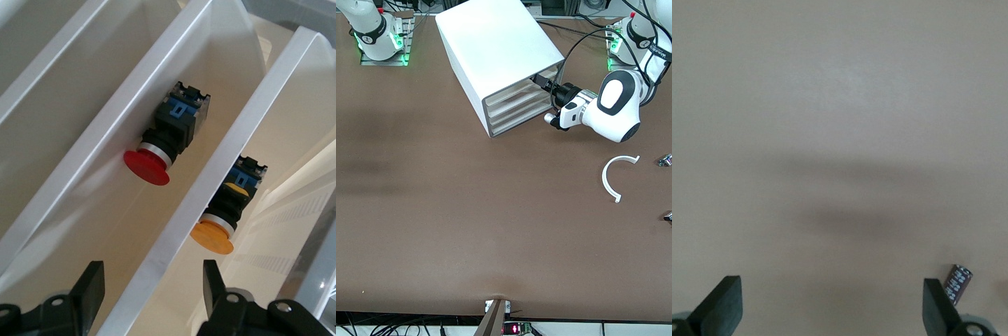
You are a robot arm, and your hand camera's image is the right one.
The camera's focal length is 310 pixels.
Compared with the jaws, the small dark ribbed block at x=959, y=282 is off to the right.
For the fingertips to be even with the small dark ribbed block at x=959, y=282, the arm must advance 313 mm.
